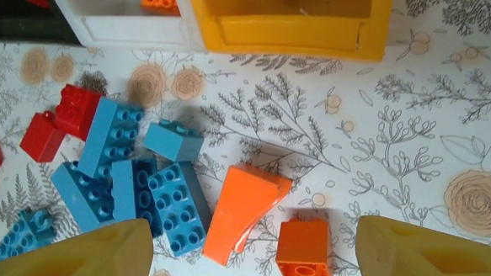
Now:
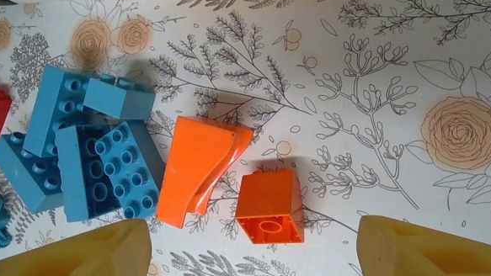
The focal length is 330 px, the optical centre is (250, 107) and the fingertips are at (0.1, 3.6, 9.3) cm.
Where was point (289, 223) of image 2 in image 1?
[322, 270]
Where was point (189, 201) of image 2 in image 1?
[234, 242]
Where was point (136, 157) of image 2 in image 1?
[186, 196]
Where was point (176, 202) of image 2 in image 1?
[222, 242]
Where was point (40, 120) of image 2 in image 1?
[93, 146]
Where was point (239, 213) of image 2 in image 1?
[278, 257]
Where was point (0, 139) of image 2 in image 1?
[60, 165]
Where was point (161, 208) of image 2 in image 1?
[207, 246]
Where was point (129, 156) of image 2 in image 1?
[179, 194]
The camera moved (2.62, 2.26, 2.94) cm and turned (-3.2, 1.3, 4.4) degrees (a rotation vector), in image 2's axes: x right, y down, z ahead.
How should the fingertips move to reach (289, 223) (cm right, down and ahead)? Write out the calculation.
Match in image 1: (322, 270)
Lens distortion: small
With the camera's turn undone = (322, 270) rotated by (3.2, -1.3, -4.4) degrees = (324, 241)
Disparity in x = 324 − 289 = 35 px
Pixels from centre = 324 − 250 = 74 px
Depth = (focal length × move right − pixels from centre × move ahead) / disparity = (330 × 2.62 − 74 × 2.94) / 35 = (864.6 − 217.56) / 35 = 647.04 / 35 = 18.5 cm
Right of the camera = (x − centre x) × depth / focal length = (289 − 250) × 18.5 / 330 = 2.2 cm
Down from the camera = (y − centre y) × depth / focal length = (223 − 107) × 18.5 / 330 = 6.5 cm
From the fingertips = (right, down, depth) − fingertips = (2.2, 6.5, 18.5) − (0.1, 3.6, 9.3) = (2.1, 2.9, 9.2) cm
Would closing now pinch that exact spot? no
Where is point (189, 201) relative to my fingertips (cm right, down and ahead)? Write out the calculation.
Match in image 1: (234, 242)
Lens distortion: small
With the camera's turn undone = (234, 242) rotated by (3.2, -1.3, -4.4) degrees = (236, 222)
Disparity in x = 236 − 189 = 47 px
Pixels from centre = 236 − 250 = -14 px
Depth = (focal length × move right − pixels from centre × move ahead) / disparity = (330 × 2.62 − (-14) × 2.94) / 47 = (864.6 − (-41.16)) / 47 = 905.76 / 47 = 19.3 cm
Right of the camera = (x − centre x) × depth / focal length = (189 − 250) × 19.3 / 330 = -3.6 cm
Down from the camera = (y − centre y) × depth / focal length = (201 − 107) × 19.3 / 330 = 5.5 cm
From the fingertips = (right, down, depth) − fingertips = (-3.6, 5.5, 19.3) − (0.1, 3.6, 9.3) = (-3.7, 1.9, 10.0) cm
Would closing now pinch that exact spot? no
